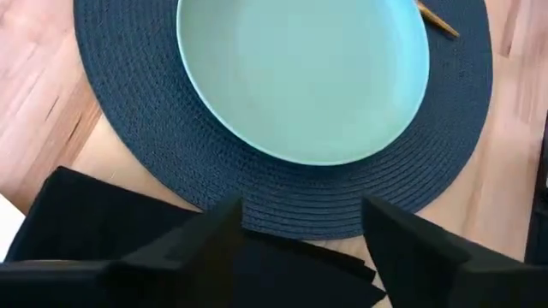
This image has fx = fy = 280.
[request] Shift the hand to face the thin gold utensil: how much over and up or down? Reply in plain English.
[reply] 140 mm right and 94 mm up to line up with the thin gold utensil.
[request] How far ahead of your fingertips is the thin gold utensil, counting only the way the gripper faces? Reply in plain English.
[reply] 207 mm or so.
